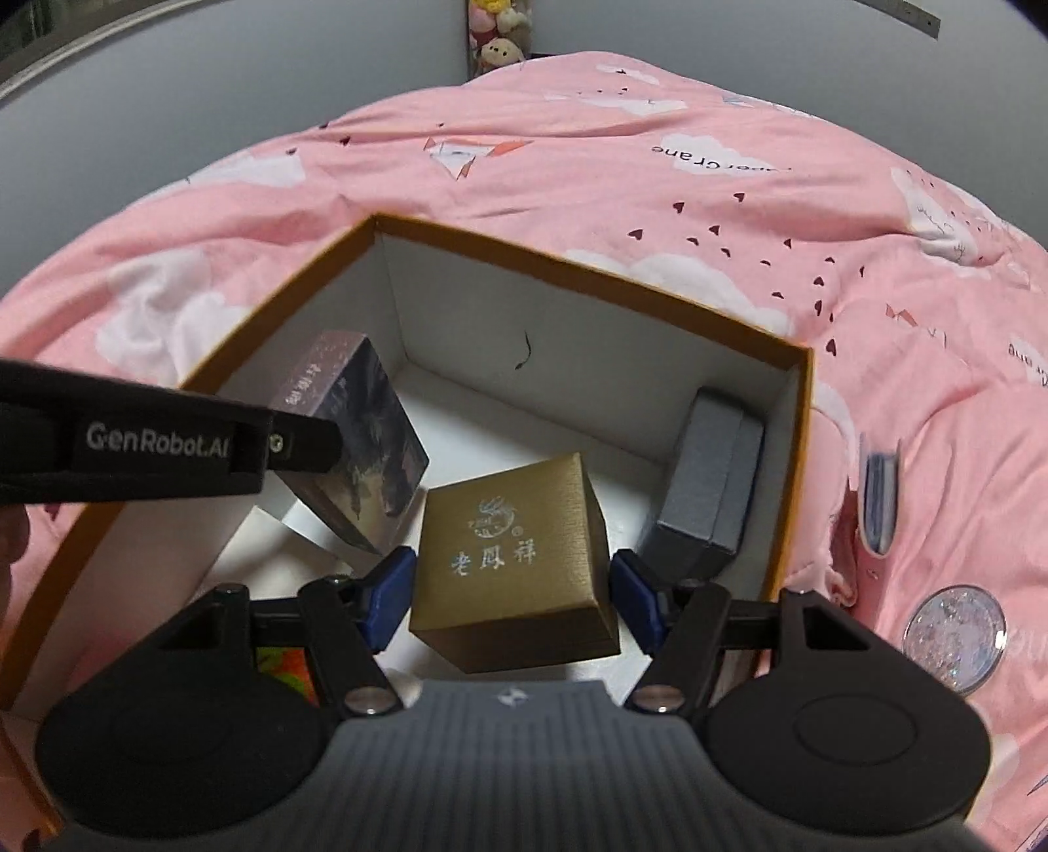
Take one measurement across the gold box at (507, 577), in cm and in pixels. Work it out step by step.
True span ~ 6.0 cm
Edges: (495, 475), (519, 668)
Span in pixels = sqrt((519 - 495)**2 + (668 - 475)**2) = 194 px
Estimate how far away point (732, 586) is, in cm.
16.1
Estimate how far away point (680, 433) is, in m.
0.23
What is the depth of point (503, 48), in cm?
155.0
